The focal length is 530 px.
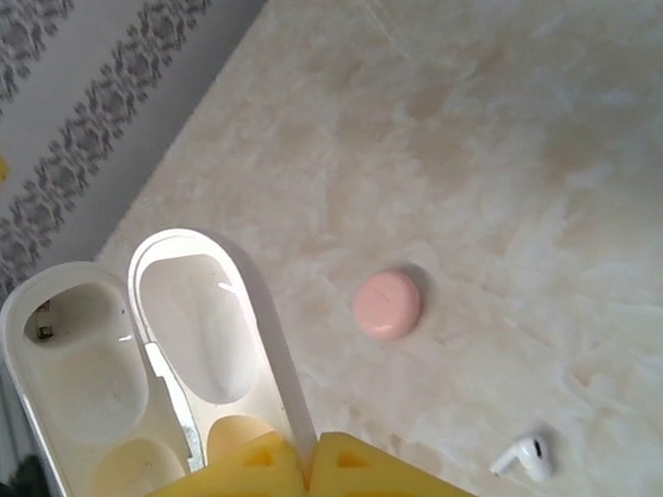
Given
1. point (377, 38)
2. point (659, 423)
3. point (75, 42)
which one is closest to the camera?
point (659, 423)

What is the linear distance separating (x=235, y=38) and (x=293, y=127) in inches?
11.85

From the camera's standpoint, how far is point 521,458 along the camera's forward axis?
0.896ft

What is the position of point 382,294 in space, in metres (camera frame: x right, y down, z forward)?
(0.034, 0.031, 0.359)

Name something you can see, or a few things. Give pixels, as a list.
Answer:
- white charging case [146, 338]

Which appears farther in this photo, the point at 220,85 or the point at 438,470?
the point at 220,85

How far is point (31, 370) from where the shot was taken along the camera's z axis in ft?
0.38

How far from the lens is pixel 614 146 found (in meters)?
0.33

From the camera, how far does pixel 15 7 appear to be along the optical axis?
1.918ft

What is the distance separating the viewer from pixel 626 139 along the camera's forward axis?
1.066 ft

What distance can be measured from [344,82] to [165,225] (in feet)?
0.86

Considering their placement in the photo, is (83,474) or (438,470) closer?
(83,474)

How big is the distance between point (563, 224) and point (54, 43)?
60.6 cm

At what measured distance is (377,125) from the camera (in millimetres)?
462

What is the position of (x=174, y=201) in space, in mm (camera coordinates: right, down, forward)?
(-186, -55, 618)

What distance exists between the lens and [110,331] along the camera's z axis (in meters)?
0.13

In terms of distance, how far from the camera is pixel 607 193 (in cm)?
31.8

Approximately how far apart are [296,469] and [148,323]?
1.76 inches
